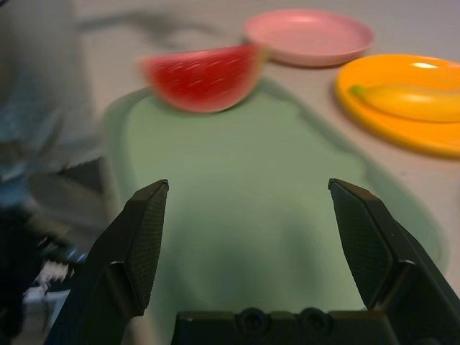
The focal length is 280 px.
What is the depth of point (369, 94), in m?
0.288
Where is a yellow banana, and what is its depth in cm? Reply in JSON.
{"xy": [403, 100], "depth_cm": 27.2}
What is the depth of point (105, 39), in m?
0.468
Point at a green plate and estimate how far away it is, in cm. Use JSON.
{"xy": [251, 240], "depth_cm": 19.9}
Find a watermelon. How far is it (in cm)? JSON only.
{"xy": [203, 80], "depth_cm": 28.5}
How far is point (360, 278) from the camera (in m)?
0.097
